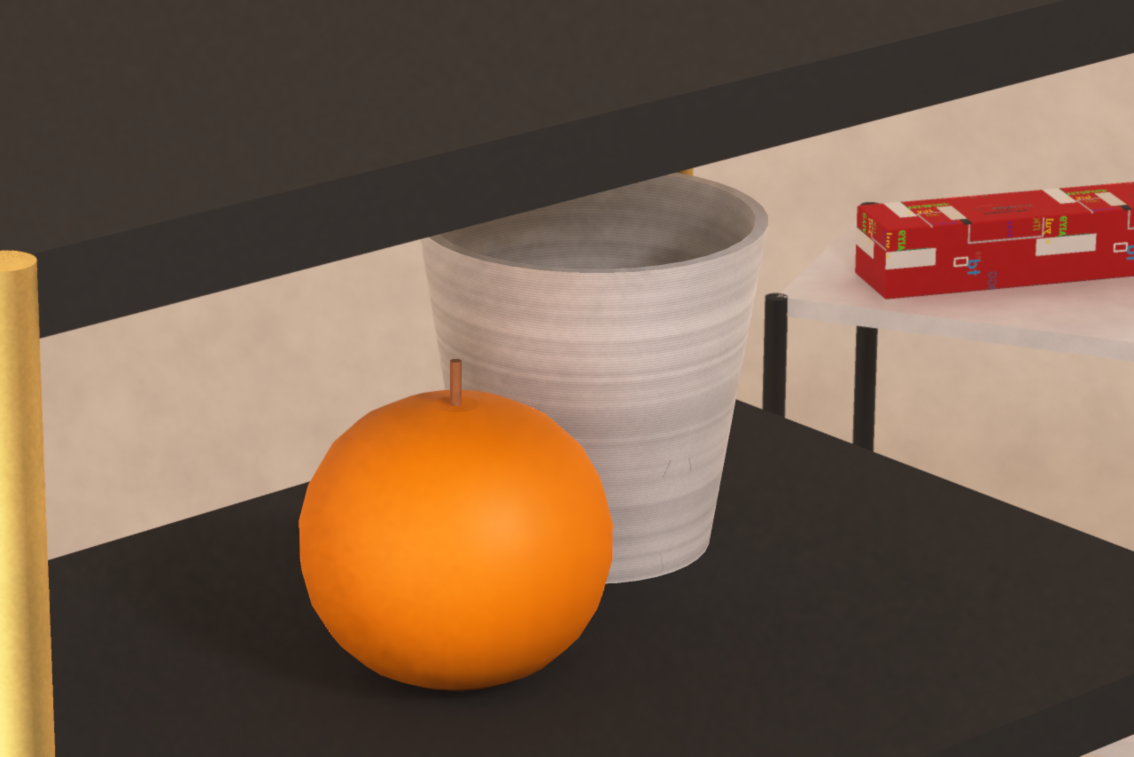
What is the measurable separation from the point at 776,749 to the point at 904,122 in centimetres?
245.8

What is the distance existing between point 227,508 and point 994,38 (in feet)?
0.88

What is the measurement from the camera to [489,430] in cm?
92.6

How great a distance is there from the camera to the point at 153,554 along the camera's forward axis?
1.02 metres

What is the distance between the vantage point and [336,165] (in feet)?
2.53

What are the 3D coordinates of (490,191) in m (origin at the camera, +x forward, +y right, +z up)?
(0.789, -0.014, 0.035)

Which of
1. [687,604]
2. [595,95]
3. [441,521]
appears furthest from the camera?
[687,604]

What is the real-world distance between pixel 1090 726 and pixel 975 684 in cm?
2.7

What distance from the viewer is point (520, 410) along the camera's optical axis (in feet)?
3.08

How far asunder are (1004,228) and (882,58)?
1532 mm

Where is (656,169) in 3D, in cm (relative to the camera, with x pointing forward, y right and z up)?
(81.7, 1.7, 4.0)

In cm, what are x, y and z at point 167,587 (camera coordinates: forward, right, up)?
(100.3, -9.4, -4.9)

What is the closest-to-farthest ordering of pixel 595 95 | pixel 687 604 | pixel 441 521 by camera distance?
pixel 595 95 → pixel 441 521 → pixel 687 604

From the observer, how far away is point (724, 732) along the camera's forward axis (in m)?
0.93

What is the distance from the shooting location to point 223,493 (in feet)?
12.10

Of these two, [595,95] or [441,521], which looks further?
[441,521]

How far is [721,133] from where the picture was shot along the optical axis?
82.6cm

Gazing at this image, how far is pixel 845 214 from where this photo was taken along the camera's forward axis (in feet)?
11.14

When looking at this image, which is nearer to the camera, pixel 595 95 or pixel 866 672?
pixel 595 95

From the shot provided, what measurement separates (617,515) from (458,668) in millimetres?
87

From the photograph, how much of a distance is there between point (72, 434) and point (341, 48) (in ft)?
9.54

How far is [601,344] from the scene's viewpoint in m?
0.98
